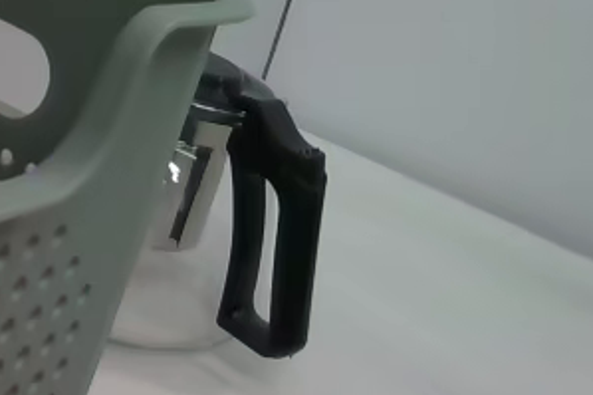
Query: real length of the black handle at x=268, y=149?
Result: Roughly 0.108 m at its longest.
